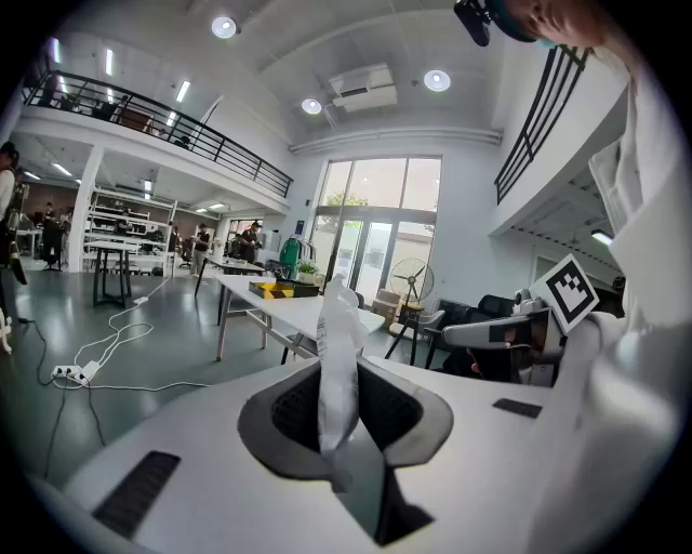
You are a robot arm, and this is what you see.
How far away from the viewer does the spot at pixel (305, 278) sit? Use a full sentence.
Answer: From the lens, the spot at pixel (305, 278) is about 3.8 ft away.
distance camera the spot at pixel (410, 298)
Use a full sentence.
Answer: The range from the camera to the spot at pixel (410, 298) is 10.5 ft.
camera to the spot at pixel (297, 171) distance pls
Use a full sentence.
Answer: The depth of the spot at pixel (297, 171) is 16.8 ft.
